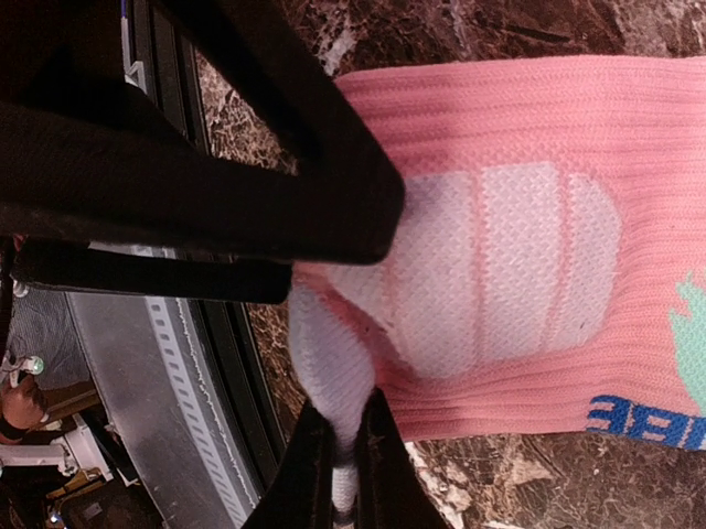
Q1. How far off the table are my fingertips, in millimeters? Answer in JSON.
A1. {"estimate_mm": 46}

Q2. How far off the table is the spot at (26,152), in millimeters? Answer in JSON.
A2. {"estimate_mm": 97}

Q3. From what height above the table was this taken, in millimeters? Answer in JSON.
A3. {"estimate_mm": 101}

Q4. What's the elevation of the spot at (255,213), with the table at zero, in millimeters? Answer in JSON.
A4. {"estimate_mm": 71}

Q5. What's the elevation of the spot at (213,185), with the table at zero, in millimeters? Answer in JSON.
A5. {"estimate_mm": 76}

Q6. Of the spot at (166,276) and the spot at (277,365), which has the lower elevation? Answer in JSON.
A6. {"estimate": "spot at (277,365)"}

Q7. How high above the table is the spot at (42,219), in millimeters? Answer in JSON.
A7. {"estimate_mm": 95}

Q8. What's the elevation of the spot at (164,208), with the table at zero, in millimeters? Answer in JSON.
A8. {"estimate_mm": 82}

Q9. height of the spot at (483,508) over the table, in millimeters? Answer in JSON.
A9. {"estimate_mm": 0}

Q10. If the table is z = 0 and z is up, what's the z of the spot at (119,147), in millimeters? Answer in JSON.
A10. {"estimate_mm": 86}

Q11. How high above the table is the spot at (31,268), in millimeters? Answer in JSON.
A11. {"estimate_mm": 92}

